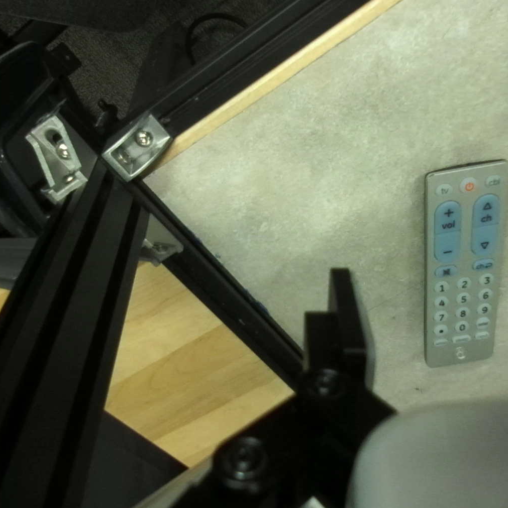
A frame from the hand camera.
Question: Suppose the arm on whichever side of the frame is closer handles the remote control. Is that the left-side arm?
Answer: No

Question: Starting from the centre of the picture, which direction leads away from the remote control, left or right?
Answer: Left

